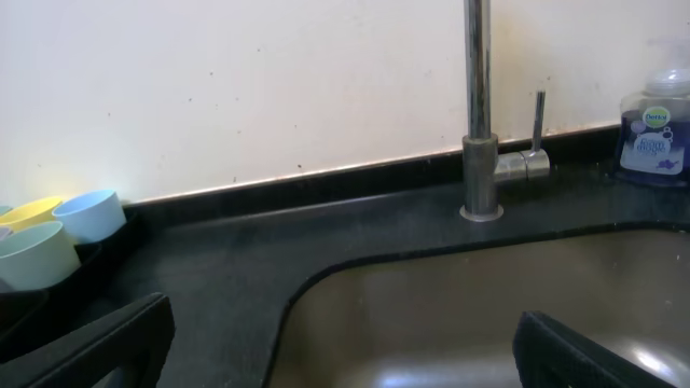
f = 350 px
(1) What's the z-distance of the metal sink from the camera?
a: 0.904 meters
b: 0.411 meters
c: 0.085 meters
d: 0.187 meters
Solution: b
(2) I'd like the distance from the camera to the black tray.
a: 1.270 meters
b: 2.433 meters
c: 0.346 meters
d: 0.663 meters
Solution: c
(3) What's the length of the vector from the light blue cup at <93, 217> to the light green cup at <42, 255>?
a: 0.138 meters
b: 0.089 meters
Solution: b
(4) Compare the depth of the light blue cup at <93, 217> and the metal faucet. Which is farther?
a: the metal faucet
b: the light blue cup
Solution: b
